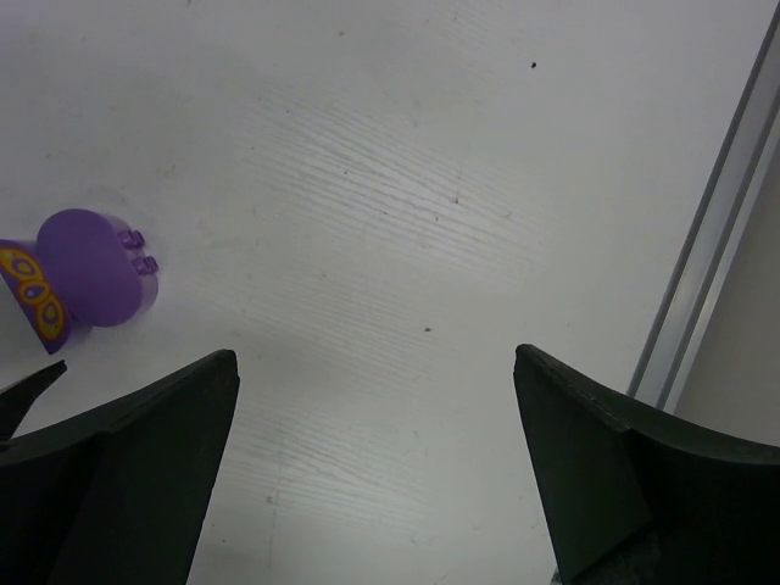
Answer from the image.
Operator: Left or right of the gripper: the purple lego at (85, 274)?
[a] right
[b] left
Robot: b
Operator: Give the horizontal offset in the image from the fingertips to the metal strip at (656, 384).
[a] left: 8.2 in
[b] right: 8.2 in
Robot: b
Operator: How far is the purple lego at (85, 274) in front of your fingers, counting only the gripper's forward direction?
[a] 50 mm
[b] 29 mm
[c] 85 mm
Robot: c
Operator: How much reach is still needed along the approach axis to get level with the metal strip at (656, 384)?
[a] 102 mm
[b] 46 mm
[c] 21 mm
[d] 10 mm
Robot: a
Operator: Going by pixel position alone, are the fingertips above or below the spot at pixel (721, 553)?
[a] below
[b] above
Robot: b
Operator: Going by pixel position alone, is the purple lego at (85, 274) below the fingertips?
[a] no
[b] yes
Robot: a
